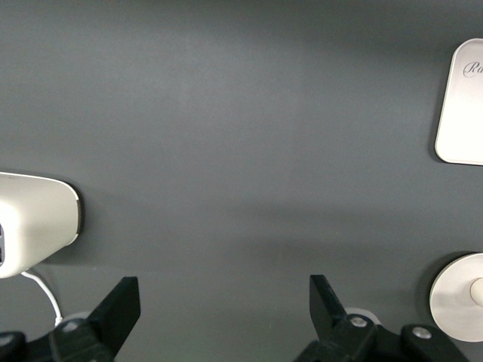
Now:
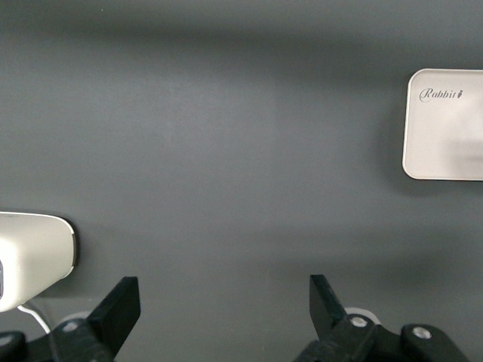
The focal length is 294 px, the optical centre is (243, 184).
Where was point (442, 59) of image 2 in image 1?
out of view
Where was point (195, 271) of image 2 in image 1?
[205, 245]
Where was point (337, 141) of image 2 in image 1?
[367, 116]
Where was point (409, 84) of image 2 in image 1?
[454, 55]
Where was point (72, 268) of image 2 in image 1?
[77, 235]
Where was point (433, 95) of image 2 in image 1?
[479, 70]
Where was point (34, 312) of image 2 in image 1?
[37, 278]
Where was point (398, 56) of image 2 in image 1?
[446, 21]
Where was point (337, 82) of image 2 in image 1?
[374, 49]
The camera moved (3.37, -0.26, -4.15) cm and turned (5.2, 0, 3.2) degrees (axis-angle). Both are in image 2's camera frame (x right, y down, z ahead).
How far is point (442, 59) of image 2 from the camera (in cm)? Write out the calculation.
In image 1: out of view, so can't triangulate
Depth ≈ 58.5 cm
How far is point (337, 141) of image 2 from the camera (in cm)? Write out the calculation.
In image 1: (367, 116)
Lens distortion: small
Corrected for the turn = (367, 116) rotated by (-5.2, 0, -3.2) degrees = (362, 137)
Shift in x = 362 − 337 = 25 px
Pixels from centre = 362 − 243 = 119 px
Depth = (focal length × move right − pixels from centre × move ahead) ÷ shift = (294 × 3.37 − 119 × (-4.15)) ÷ 25 = (990.78 − (-493.85)) ÷ 25 = 1484.63 ÷ 25 = 59.4 cm
